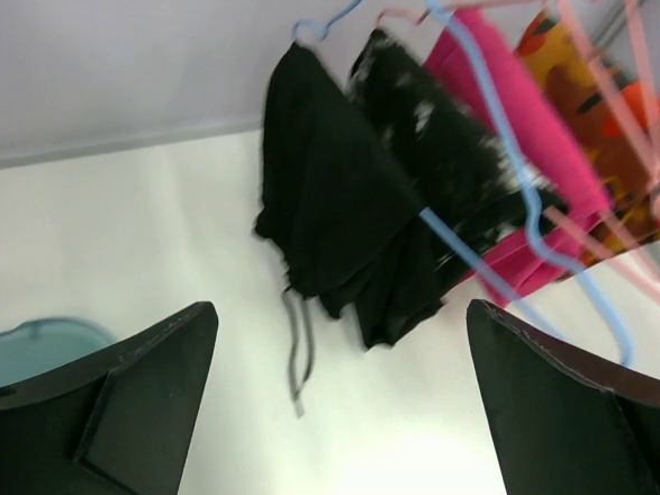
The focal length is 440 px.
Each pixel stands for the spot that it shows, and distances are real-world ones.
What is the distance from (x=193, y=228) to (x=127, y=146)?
0.18 metres

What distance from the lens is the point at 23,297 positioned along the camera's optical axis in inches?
20.91

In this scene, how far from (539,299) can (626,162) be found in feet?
0.83

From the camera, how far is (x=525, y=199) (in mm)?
327

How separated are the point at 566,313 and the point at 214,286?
0.50 metres

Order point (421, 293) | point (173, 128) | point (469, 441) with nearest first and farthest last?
1. point (421, 293)
2. point (469, 441)
3. point (173, 128)

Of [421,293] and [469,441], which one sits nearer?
[421,293]

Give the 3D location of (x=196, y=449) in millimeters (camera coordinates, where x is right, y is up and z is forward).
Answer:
(-147, -222, 478)

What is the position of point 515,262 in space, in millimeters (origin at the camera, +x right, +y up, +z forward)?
(199, -16, 466)

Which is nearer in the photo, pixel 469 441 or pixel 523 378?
pixel 523 378

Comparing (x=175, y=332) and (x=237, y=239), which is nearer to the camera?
(x=175, y=332)

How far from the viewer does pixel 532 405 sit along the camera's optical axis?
9.7 centimetres

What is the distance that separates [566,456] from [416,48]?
29.64 inches

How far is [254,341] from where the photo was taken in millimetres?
546

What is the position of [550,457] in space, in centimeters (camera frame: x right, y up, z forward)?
(4.6, -4.3, 8.8)

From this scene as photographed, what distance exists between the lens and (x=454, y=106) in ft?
1.27

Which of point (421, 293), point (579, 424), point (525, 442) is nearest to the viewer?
point (579, 424)

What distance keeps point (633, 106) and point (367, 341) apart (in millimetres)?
363

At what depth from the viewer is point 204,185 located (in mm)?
648

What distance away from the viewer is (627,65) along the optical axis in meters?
0.81

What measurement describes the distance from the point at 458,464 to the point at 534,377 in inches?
19.03

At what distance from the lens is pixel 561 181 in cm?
37.6

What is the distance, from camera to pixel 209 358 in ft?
0.47
